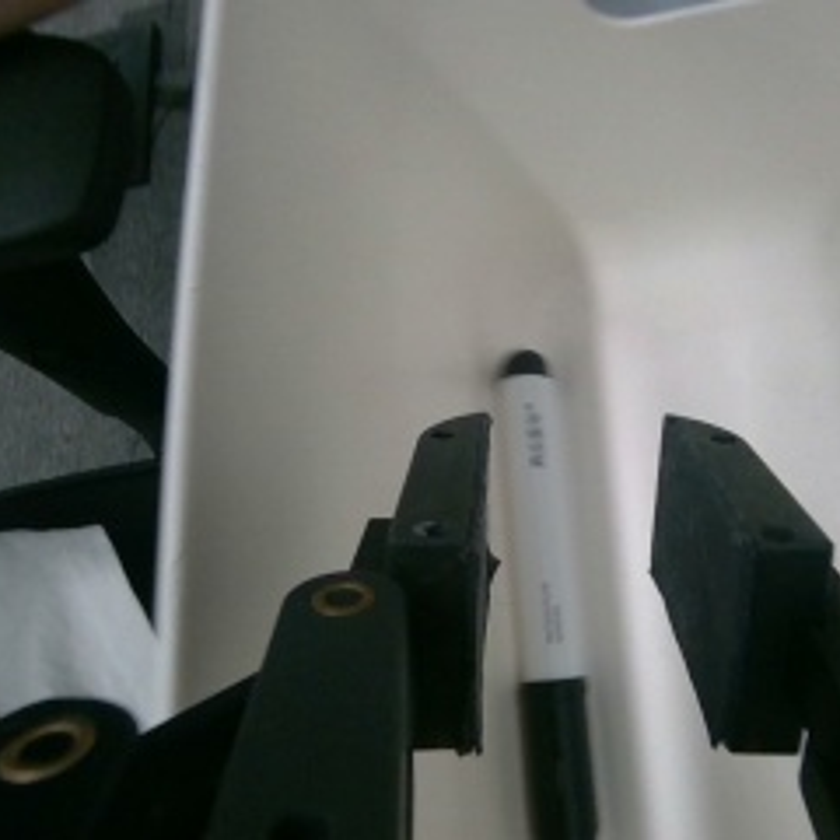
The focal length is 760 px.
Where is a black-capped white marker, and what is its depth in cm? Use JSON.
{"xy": [533, 453], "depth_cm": 20.4}
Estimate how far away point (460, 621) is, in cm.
7.3
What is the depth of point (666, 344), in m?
0.223
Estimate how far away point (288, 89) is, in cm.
11.2
